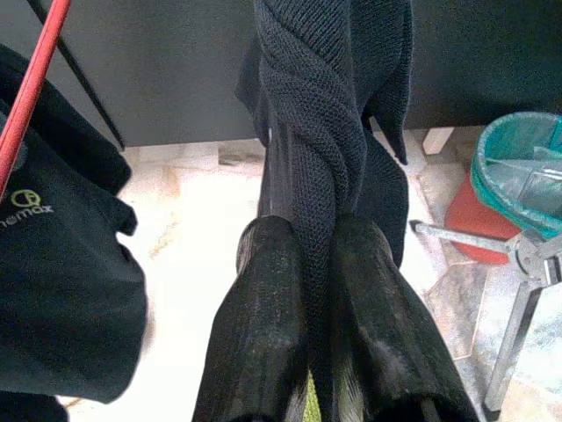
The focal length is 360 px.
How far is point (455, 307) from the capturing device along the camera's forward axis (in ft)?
2.652

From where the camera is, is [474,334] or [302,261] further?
[474,334]

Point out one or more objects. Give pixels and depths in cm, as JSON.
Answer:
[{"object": "garment", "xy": [321, 131], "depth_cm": 8.1}]

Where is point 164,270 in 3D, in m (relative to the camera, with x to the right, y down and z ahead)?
(-0.286, 0.147, 0.864)

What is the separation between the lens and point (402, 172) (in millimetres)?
140

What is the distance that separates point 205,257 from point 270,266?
0.842 metres

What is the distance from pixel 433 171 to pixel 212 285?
65.9 centimetres

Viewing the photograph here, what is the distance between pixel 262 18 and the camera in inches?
3.37

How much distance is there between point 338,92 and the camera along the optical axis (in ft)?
0.273

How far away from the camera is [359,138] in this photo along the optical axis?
0.088 m

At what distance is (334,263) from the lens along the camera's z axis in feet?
0.245

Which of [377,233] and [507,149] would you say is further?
[507,149]

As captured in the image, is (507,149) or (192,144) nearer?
(507,149)

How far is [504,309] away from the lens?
0.803m

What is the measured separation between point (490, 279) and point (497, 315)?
84 millimetres

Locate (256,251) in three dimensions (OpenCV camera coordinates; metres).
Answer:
(-0.005, 0.008, 0.070)

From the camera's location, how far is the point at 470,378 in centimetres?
73.8

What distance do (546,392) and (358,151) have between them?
35.53 inches
